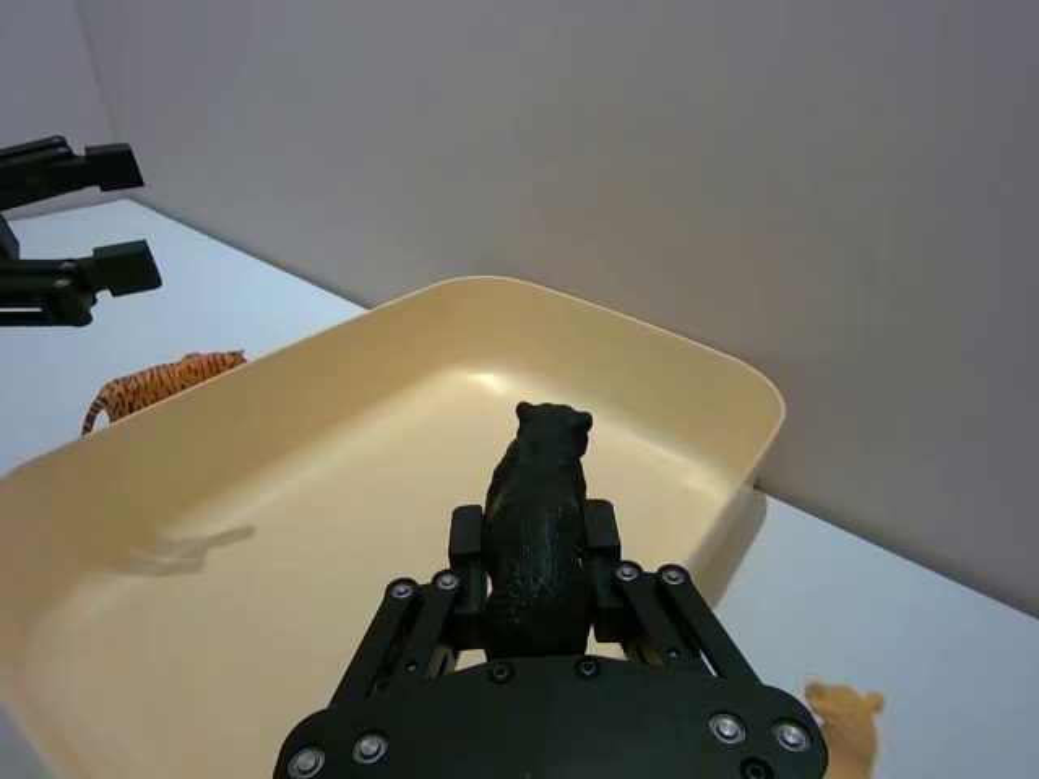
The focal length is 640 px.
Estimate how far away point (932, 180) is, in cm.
29.7
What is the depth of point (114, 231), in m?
0.67
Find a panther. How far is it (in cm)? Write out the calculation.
Location: (539, 489)
Endpoints: (484, 530), (585, 530)
Size in pixels = 585 - 484 = 101 px
Real size: about 2.5 cm
Distance = focal length * real size / size in pixels = 640 * 2.5 / 101 = 15.8 cm
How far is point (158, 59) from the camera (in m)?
0.60
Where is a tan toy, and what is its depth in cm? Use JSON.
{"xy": [844, 714], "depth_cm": 22.3}
